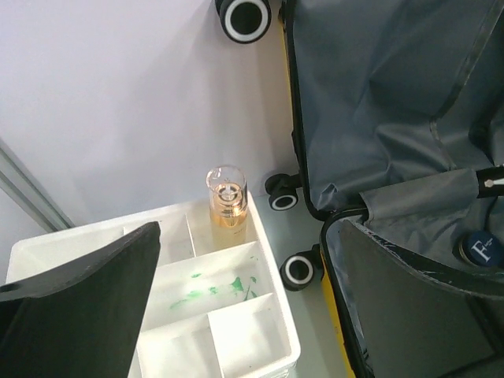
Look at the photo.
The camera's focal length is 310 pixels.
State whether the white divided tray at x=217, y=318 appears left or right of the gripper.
I'm going with left.
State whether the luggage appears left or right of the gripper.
I'm going with right.
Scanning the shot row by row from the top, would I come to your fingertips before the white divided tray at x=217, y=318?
Yes.
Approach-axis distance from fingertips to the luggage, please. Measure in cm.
About 32.2 cm.
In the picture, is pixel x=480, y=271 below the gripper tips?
Yes.
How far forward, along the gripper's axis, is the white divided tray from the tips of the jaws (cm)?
The white divided tray: 0.8 cm.
